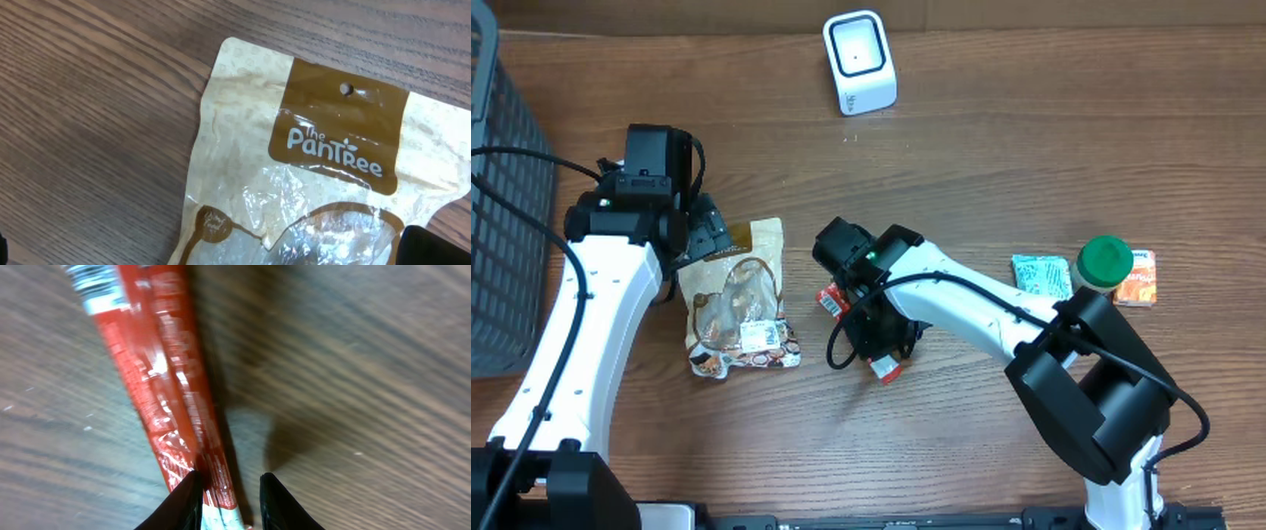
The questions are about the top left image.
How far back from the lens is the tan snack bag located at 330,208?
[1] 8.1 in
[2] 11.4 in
1
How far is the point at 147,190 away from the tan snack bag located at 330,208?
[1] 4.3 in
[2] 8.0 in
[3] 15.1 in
1
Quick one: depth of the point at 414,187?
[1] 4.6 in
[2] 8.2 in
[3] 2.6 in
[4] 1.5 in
2
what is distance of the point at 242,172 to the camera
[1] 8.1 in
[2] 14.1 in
1
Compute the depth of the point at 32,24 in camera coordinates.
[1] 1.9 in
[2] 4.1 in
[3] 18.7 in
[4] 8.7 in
4
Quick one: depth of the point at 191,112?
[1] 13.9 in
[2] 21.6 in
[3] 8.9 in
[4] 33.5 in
3
